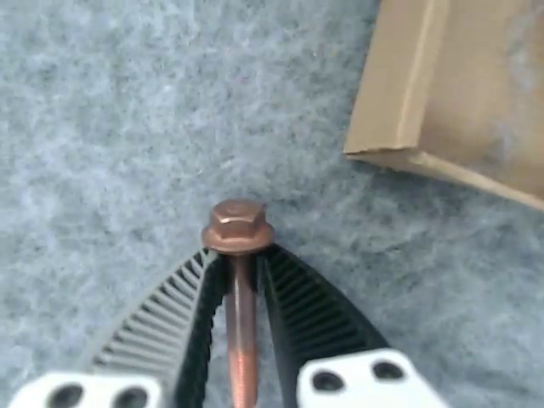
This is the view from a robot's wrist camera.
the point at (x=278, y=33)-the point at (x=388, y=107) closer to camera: The point at (x=388, y=107).
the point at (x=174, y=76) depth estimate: 12 cm.
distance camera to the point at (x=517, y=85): 13 cm.
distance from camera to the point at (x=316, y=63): 12 cm.
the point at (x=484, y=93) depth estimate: 13 cm.
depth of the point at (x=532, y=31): 13 cm.
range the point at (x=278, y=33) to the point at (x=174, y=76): 4 cm.
